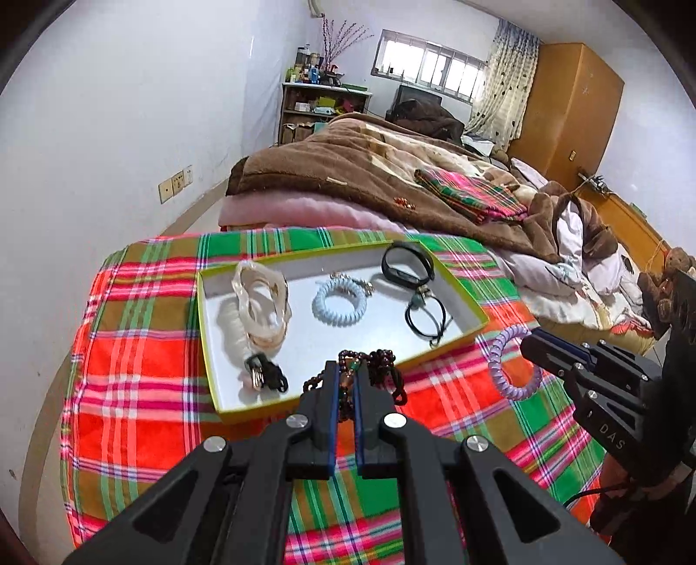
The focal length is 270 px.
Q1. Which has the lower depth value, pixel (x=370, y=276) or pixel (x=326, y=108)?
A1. Pixel (x=370, y=276)

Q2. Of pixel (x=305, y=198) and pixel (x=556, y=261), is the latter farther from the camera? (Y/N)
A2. Y

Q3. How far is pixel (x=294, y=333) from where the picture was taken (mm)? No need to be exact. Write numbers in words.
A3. Two hundred forty-eight millimetres

